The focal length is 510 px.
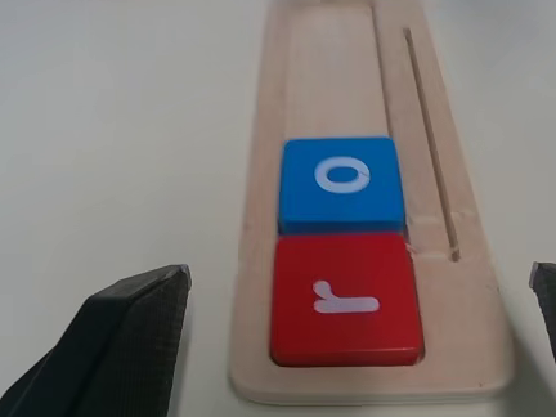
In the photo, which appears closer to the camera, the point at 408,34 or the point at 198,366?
the point at 198,366

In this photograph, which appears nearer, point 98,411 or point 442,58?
point 98,411

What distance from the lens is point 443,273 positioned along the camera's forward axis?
0.380 ft

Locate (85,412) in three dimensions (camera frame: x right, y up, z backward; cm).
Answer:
(-2.3, -2.5, -6.2)

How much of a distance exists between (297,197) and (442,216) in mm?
38

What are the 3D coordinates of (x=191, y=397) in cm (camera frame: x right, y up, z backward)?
(-1.8, -3.9, -10.5)

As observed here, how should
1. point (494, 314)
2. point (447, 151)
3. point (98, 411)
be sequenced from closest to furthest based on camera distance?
point (98, 411)
point (494, 314)
point (447, 151)

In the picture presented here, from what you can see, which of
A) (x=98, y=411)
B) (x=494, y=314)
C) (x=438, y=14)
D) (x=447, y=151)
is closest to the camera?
(x=98, y=411)

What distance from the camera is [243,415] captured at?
10.2 cm

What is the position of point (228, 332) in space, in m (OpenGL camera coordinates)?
(-0.011, -0.028, -0.114)

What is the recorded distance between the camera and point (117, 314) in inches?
2.92

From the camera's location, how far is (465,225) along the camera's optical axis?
12.7cm

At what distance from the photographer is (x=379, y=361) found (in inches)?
3.90

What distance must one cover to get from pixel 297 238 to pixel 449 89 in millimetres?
90

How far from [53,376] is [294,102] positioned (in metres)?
0.127

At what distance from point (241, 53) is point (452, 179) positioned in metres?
0.099

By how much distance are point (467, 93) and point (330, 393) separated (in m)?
0.118

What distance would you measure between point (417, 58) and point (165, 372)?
0.482 feet

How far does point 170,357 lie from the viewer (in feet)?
0.292

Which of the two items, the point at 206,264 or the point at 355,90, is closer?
the point at 206,264

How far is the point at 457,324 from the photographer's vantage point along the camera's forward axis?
0.106 metres

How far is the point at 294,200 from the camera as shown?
0.125 meters

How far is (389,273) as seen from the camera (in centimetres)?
11.0
